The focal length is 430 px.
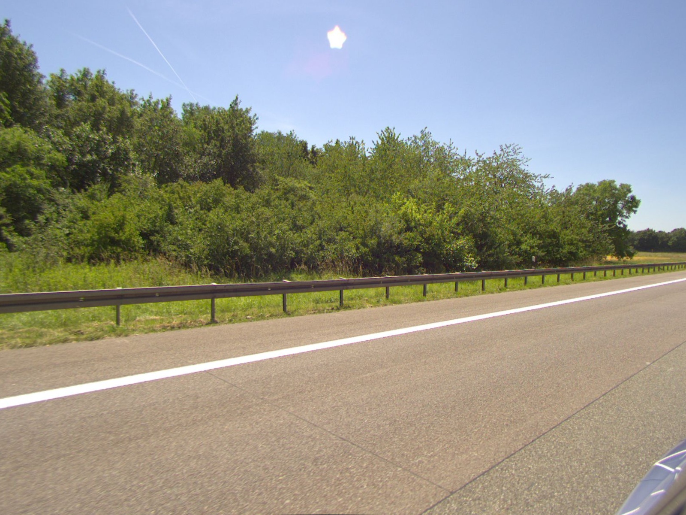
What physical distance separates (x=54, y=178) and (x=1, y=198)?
7.56ft

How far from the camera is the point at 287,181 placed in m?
29.1

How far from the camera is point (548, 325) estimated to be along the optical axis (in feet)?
28.9

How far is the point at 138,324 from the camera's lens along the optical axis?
8.91 m

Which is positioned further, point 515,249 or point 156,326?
point 515,249

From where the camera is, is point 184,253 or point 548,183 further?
point 548,183

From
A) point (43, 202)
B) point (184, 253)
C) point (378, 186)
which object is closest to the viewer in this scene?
point (184, 253)

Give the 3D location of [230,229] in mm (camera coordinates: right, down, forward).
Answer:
(-4146, -980, 15443)

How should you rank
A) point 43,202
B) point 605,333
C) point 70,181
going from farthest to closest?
point 70,181, point 43,202, point 605,333

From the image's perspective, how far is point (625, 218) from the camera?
53945mm

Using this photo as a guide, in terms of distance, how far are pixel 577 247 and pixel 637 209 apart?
24249 mm

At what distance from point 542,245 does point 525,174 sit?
8469 millimetres

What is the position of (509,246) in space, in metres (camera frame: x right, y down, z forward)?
(10.94, -0.69, 28.43)

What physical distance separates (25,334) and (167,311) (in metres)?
3.81

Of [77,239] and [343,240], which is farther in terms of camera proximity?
[343,240]

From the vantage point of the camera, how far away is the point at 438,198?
27.1 m

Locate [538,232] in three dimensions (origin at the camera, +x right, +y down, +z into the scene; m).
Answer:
(16.17, -2.00, 35.82)

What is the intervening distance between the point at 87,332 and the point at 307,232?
1188 cm

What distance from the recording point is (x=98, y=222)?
1380 centimetres

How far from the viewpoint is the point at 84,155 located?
76.0ft

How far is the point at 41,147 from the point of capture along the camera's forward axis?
61.2 ft

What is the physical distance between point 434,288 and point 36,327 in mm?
13818

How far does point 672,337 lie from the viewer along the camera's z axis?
25.2 feet
